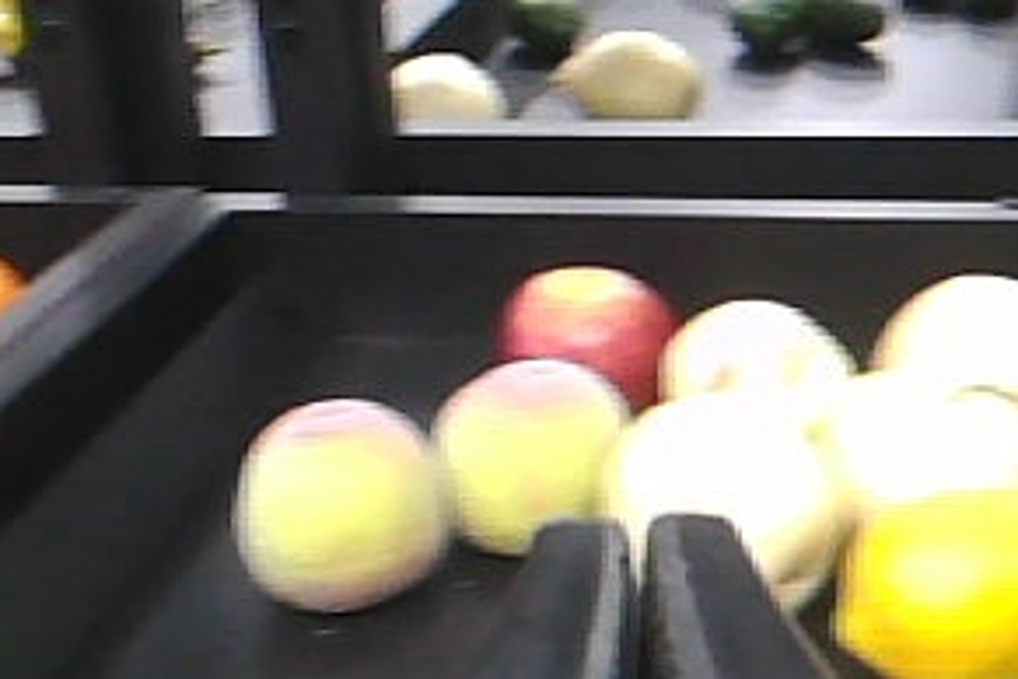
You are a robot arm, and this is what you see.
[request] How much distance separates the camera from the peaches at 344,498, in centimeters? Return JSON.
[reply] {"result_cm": 62.6}
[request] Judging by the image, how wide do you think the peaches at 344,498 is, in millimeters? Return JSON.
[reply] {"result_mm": 78}
